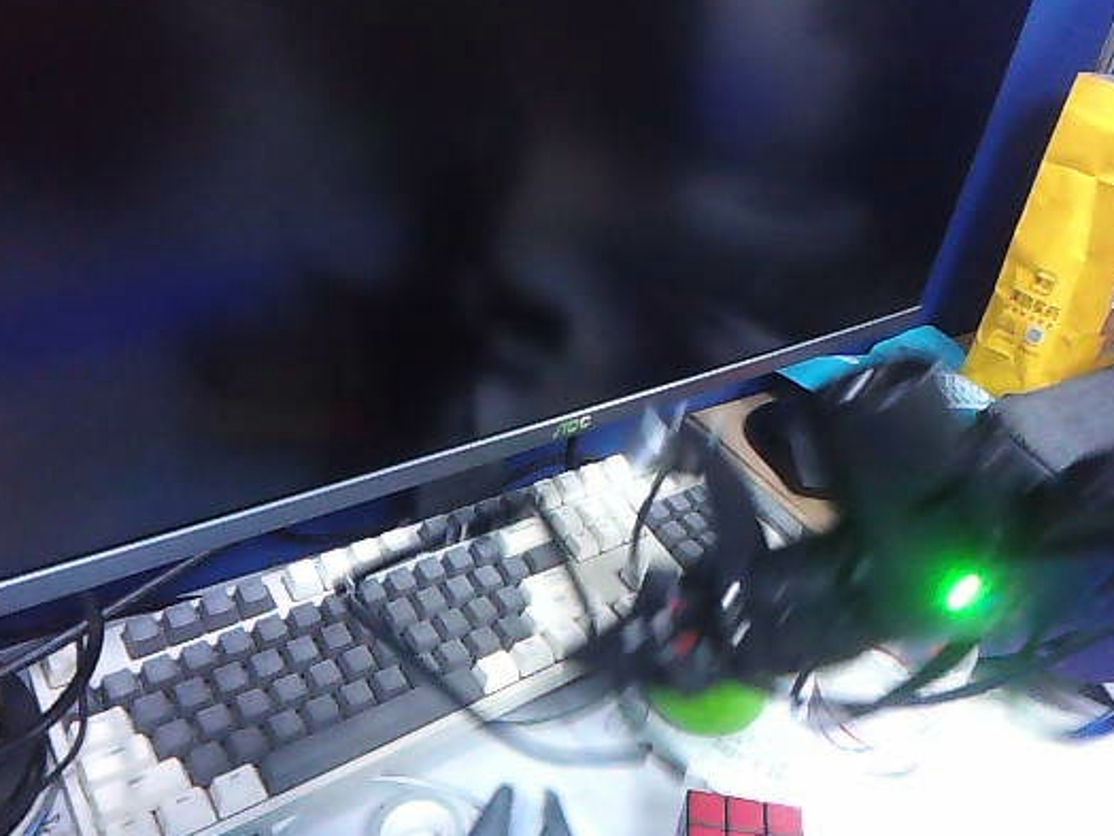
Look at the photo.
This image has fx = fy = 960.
Q: How long do you think the keyboard is?
A: 35.4 centimeters.
Q: Depth reading at the keyboard?
A: 49.7 centimeters.
